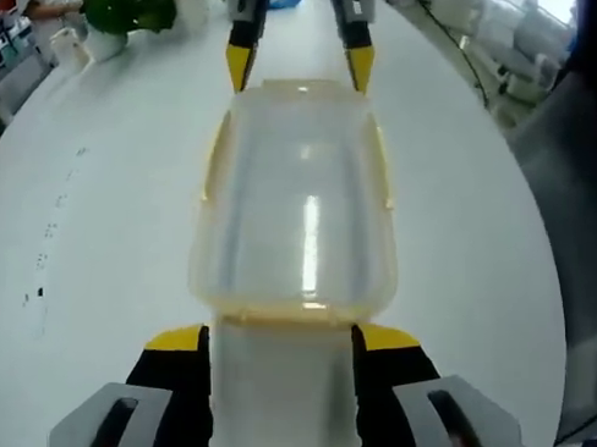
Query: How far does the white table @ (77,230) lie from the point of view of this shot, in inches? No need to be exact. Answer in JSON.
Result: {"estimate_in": 8}
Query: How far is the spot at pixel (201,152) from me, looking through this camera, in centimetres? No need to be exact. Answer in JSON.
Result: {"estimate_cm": 25}
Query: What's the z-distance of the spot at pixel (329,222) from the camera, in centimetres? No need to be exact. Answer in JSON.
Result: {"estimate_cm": 21}
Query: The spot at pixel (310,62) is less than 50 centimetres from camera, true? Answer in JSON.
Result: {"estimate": true}
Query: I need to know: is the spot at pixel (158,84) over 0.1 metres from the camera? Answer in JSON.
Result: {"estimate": true}
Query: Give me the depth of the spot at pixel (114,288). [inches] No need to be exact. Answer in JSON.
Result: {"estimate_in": 7}
